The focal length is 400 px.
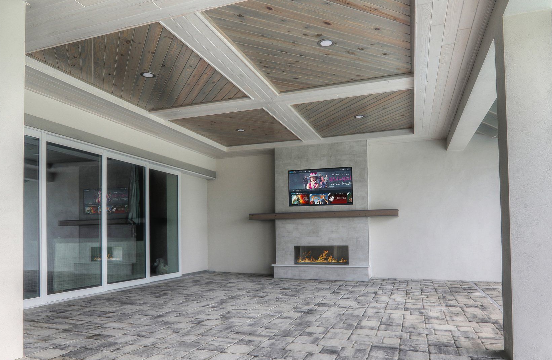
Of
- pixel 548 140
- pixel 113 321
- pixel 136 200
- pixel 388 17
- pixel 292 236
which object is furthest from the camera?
pixel 292 236

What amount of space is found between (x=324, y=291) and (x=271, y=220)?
10.2 ft

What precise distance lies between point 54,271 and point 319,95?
4.54 metres

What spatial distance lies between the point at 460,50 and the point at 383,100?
6.06 feet

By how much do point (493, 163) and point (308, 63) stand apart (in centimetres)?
537

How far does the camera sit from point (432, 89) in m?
5.58

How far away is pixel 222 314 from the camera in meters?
5.01

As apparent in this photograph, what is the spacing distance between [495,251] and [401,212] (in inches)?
75.6

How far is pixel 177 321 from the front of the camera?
4.60 m

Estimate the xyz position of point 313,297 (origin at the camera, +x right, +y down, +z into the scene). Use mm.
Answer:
(584, 1836, 6291)

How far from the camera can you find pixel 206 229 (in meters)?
10.3

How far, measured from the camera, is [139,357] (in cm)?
332

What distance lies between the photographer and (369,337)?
396cm

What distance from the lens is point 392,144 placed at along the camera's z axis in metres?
8.95

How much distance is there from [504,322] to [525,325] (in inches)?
13.9

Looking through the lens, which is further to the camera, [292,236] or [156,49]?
[292,236]

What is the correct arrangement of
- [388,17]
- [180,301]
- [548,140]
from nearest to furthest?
[548,140]
[388,17]
[180,301]

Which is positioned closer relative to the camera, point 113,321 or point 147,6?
point 147,6

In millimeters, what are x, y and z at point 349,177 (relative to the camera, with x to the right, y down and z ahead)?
(1592, -53, 8829)

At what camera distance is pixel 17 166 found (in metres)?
3.28

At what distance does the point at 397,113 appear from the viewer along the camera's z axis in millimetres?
6964

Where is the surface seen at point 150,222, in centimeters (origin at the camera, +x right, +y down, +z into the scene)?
(-248, 83, 792)
